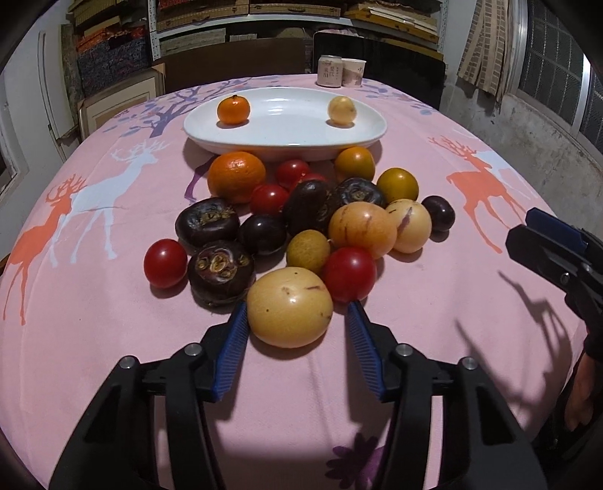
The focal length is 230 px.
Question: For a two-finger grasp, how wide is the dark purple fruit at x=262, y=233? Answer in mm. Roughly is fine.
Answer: 30

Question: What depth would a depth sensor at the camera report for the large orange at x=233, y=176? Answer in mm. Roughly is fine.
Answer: 159

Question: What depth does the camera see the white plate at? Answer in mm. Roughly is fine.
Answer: 282

